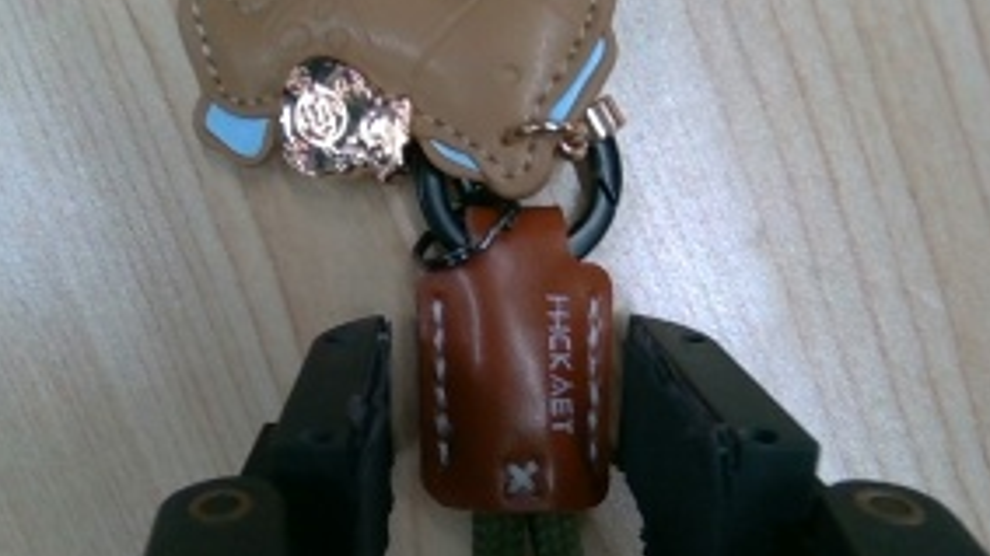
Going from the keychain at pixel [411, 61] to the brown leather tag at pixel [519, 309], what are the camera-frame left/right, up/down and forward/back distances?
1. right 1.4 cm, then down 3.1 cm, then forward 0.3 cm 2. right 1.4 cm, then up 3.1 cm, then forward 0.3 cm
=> 1.
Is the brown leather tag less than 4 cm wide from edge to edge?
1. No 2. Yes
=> 2.
